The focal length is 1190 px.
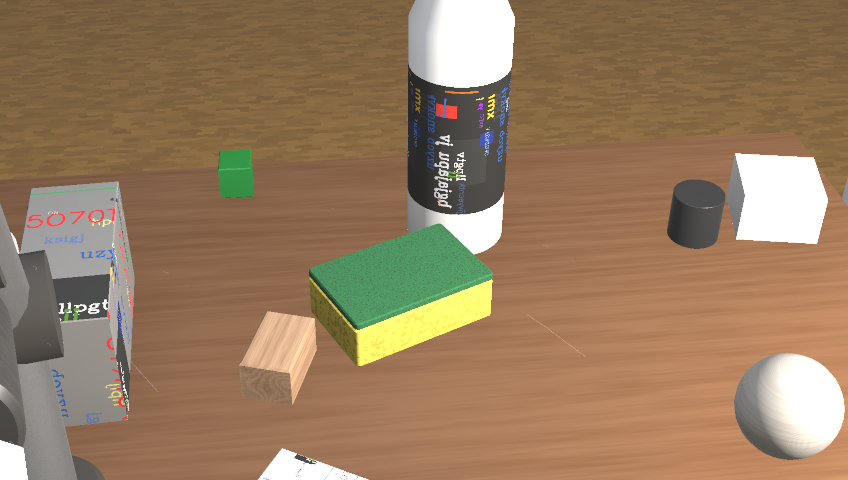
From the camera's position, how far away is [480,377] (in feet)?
2.685

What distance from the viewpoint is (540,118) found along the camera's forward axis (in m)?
2.486

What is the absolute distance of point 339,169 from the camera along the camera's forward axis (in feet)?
3.371

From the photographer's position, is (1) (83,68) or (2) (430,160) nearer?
(2) (430,160)

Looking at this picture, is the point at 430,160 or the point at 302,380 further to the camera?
the point at 430,160

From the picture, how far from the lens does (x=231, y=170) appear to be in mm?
974

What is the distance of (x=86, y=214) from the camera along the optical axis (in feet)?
2.677

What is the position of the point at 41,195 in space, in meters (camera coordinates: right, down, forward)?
(-0.269, -0.031, 0.834)

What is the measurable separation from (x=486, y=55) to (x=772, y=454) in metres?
0.327

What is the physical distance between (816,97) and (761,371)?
6.494 feet

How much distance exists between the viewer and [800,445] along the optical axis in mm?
725

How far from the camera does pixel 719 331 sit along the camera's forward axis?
0.860m

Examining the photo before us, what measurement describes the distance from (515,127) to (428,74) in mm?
1627

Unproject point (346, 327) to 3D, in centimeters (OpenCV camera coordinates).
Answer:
(-5.3, 6.0, 81.7)

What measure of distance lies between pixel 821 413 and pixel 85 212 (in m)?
0.500

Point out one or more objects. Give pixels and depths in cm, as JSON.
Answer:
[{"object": "block", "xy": [235, 173], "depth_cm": 97.6}, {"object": "sponge", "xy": [400, 293], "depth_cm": 82.7}]

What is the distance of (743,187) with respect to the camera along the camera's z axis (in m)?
0.936

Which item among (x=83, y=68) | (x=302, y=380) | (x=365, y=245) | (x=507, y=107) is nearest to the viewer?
(x=302, y=380)
